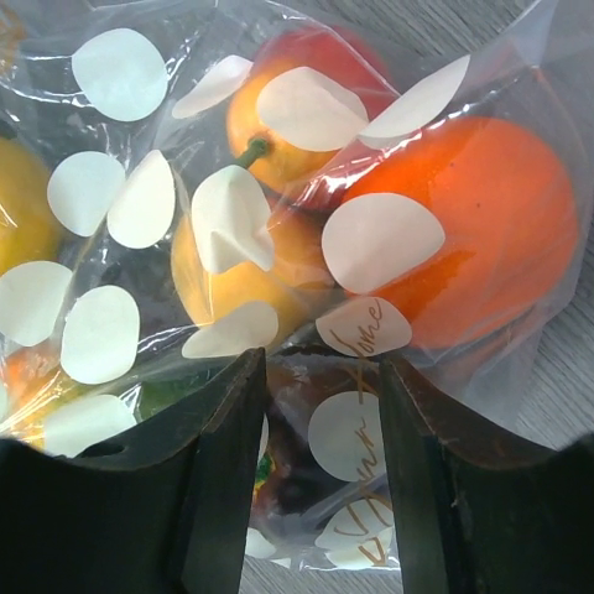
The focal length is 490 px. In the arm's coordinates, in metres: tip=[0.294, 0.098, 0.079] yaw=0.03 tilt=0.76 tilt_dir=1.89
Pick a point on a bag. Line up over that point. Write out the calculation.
Bag: at (187, 185)
Going straight down, the gripper lands at: (320, 360)
Offset right in the picture ~ -0.029 m
Offset up in the picture ~ 0.051 m
Picture right, in the arm's axes = (cos(yaw), sin(yaw)) = (cos(0.03), sin(0.03)) = (1.000, 0.030)
Picture up, in the arm's axes = (-sin(yaw), cos(yaw)) = (-0.030, 1.000)
Move = offset right * picture right + offset up * picture up = -0.029 * (1.000, 0.030) + 0.051 * (-0.030, 1.000) = (-0.031, 0.050) m
New position = tip + move = (0.294, 0.098) + (-0.031, 0.050) = (0.263, 0.148) m
Distance to move = sqrt((-0.031)**2 + 0.050**2) = 0.059 m
Lined up before moving (within 0.02 m)? 0.059 >= 0.02, so no
